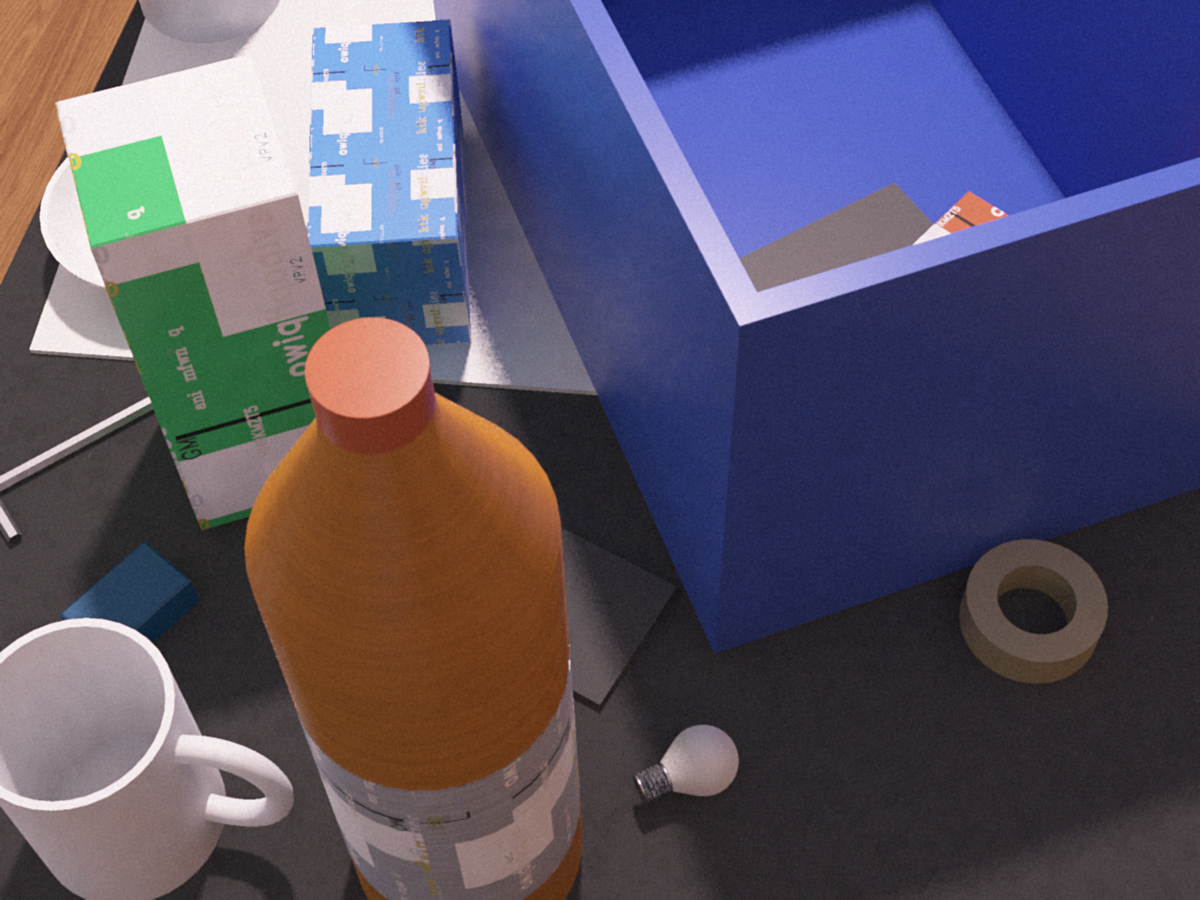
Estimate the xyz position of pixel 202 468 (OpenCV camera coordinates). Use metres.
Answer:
(-0.163, 0.008, 0.731)

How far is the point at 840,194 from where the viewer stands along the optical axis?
86.2 centimetres

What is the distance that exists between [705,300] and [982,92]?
0.383m

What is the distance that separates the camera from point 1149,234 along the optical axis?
58.9cm

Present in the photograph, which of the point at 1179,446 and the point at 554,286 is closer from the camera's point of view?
the point at 1179,446

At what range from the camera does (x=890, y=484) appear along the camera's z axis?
2.184 feet

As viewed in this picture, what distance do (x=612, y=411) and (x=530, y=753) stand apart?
0.260 m

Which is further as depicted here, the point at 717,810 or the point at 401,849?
the point at 717,810

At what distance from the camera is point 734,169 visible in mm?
872

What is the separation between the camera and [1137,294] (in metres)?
0.618

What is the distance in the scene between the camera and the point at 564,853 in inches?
25.30

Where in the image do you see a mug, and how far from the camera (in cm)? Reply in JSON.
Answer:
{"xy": [93, 737], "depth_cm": 70.6}

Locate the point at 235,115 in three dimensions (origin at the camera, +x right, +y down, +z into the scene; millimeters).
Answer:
(-132, -121, 643)

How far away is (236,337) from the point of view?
67.3 centimetres

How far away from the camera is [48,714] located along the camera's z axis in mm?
674

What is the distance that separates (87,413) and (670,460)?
0.924ft

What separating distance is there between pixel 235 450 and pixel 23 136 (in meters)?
1.159

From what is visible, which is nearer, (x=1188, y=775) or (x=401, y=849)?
(x=401, y=849)
